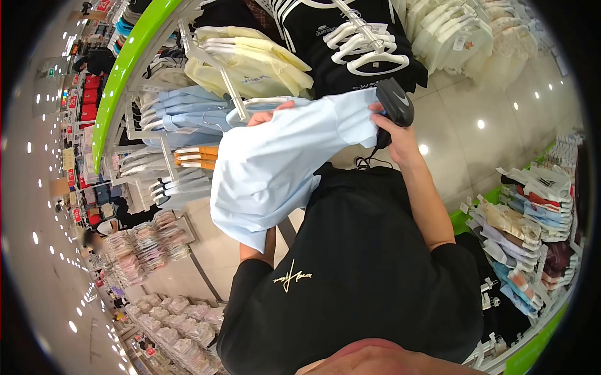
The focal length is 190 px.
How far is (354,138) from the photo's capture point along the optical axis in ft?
1.31

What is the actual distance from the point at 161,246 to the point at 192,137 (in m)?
1.67

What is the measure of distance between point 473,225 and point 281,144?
46.04 inches

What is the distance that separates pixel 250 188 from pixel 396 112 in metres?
0.33

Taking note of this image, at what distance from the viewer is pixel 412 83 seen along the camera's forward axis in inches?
22.73

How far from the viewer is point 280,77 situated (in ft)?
1.72

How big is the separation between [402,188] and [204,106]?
0.79 meters

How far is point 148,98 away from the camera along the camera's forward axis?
69.0 centimetres

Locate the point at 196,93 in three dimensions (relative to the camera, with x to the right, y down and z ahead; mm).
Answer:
(-419, -389, 652)

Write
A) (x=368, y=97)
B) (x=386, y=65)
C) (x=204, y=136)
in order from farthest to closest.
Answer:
(x=204, y=136)
(x=386, y=65)
(x=368, y=97)

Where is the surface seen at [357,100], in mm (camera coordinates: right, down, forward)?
(117, -170, 338)

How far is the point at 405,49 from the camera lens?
46.9cm

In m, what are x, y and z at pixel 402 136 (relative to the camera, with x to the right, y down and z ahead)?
(0.205, -0.100, 0.324)

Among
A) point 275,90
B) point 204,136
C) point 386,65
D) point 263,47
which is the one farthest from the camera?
point 204,136

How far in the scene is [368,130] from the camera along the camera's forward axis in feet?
1.24

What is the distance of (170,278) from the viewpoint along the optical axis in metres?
3.43

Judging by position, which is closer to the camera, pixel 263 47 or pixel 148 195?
pixel 263 47

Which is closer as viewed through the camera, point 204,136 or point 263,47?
point 263,47

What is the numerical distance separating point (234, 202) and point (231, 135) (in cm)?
13.9

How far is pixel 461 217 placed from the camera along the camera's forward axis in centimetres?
94.6

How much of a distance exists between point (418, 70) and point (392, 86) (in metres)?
0.43

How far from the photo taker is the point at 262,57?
16.92 inches
